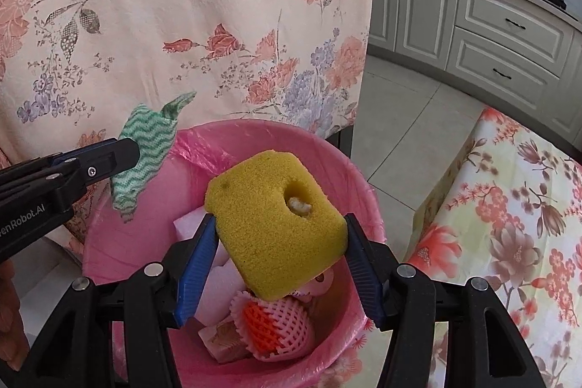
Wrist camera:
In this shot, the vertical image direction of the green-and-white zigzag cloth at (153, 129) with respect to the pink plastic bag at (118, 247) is up.
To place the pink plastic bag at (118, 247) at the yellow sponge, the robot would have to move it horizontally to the right in the image.
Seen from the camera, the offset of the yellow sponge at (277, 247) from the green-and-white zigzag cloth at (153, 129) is 77 millimeters right, 54 millimeters down and 44 millimeters back.
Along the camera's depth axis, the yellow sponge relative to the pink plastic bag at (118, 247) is closer.
